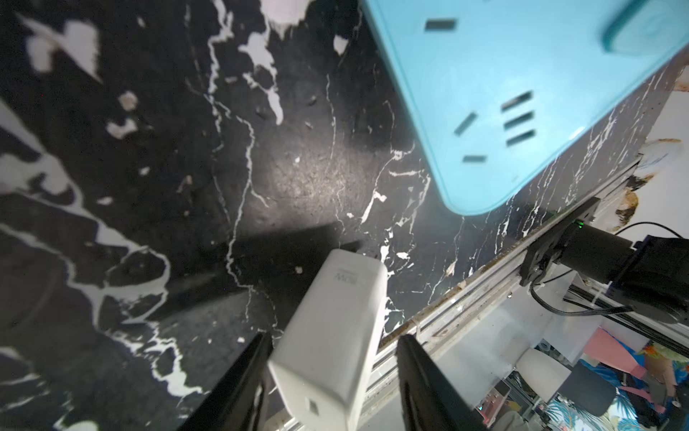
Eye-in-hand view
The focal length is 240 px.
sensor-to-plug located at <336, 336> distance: 0.091 metres
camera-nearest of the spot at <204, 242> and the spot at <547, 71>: the spot at <547, 71>
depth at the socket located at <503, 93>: 0.070 metres
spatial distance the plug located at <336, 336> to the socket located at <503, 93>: 0.093 metres
